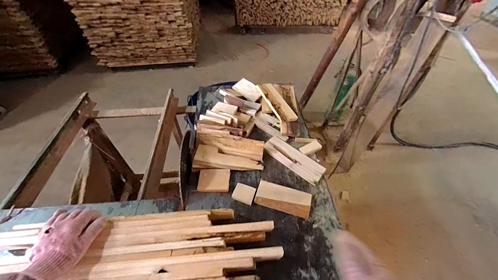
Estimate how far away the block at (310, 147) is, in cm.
70.2
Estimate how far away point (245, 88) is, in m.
0.872
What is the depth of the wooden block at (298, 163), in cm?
67.4
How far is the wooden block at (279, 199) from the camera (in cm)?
58.8
